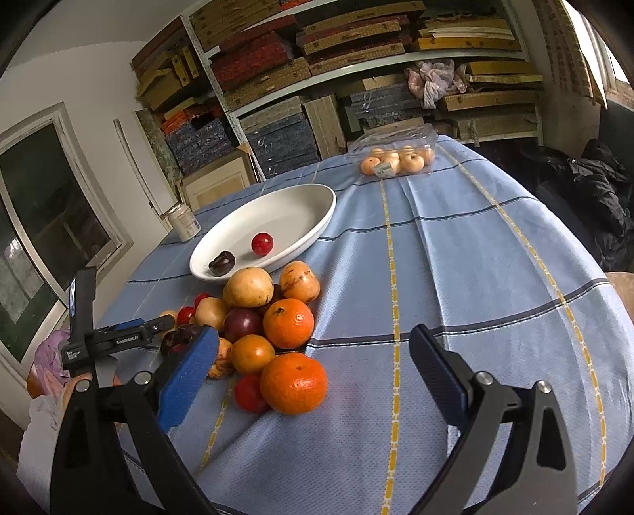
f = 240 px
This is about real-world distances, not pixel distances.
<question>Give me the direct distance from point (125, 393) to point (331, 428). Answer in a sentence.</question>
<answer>I get 13.8 centimeters.</answer>
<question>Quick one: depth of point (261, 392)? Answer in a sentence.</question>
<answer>Its depth is about 15.5 centimeters.</answer>
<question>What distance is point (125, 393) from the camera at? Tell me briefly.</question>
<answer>5.2 centimeters.</answer>
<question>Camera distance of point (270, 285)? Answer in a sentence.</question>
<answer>I'd say 23.1 centimeters.</answer>
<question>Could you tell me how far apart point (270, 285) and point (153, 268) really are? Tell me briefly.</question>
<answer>Close to 46.0 centimeters.</answer>
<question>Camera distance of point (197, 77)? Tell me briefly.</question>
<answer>About 112.5 centimeters from the camera.</answer>
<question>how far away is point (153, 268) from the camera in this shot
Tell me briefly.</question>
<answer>Estimated at 51.8 centimeters.</answer>
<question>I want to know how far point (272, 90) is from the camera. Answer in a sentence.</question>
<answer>It's about 110.1 centimeters away.</answer>
